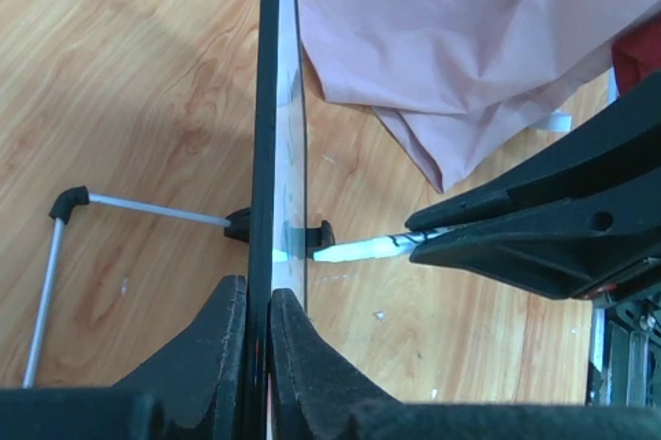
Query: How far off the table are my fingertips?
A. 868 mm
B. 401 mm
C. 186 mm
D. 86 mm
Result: C
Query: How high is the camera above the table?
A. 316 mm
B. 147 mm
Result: A
